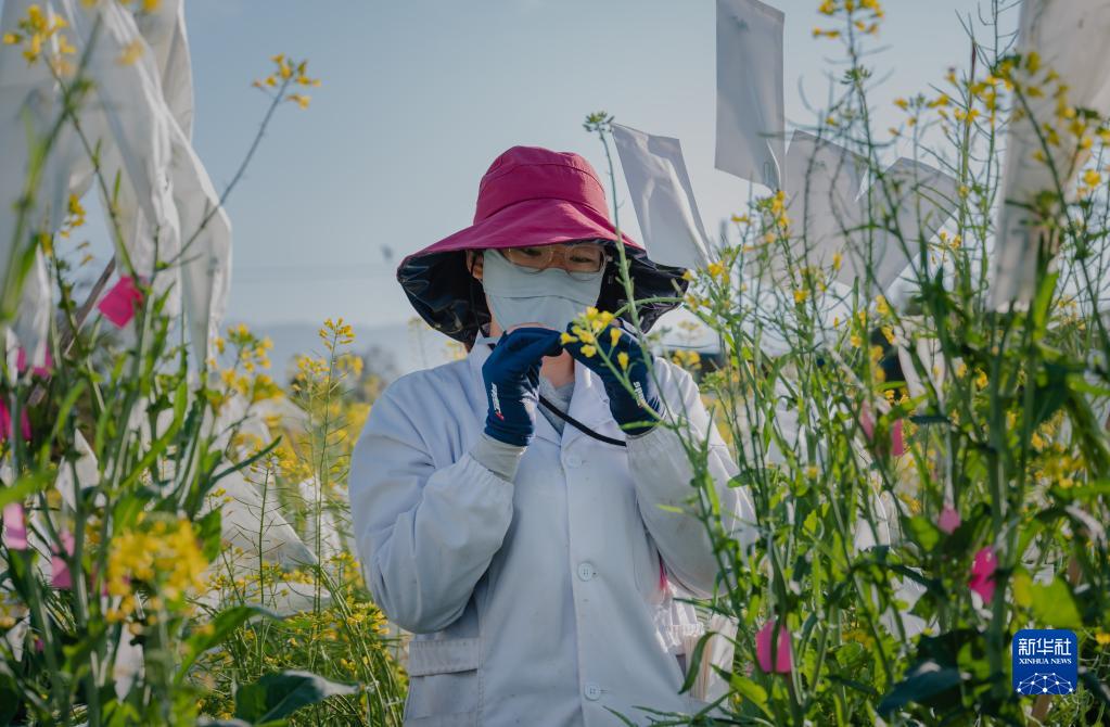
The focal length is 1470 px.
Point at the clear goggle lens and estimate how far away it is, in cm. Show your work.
Pixel: (560, 256)
Edges: (498, 251), (608, 257)
Apparent size = sqrt((608 - 498)^2 + (257 - 251)^2) = 110 px
Actual size: about 14.4 cm
Distance from the camera = focal length * actual size / apparent size = 1470 * 14.4 / 110 = 192.4 cm
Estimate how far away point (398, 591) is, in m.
1.760
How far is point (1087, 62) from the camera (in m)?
1.293
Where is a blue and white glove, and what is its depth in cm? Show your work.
Pixel: (517, 382)
Edges: (501, 441), (530, 327)
Apparent size = sqrt((530 - 501)^2 + (441 - 327)^2) = 118 px
Actual size: about 14.1 cm
Distance from the camera = focal length * actual size / apparent size = 1470 * 14.1 / 118 = 175.7 cm
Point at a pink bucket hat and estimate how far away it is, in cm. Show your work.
Pixel: (528, 220)
Edges: (397, 267), (681, 269)
Apparent size = sqrt((681 - 397)^2 + (269 - 267)^2) = 284 px
Actual size: about 38.8 cm
Distance from the camera = focal length * actual size / apparent size = 1470 * 38.8 / 284 = 200.8 cm
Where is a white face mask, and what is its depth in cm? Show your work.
Pixel: (536, 293)
Edges: (482, 285), (596, 301)
Apparent size = sqrt((596 - 482)^2 + (301 - 285)^2) = 115 px
Actual size: about 15.1 cm
Distance from the camera = focal length * actual size / apparent size = 1470 * 15.1 / 115 = 193.0 cm
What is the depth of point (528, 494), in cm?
184.5
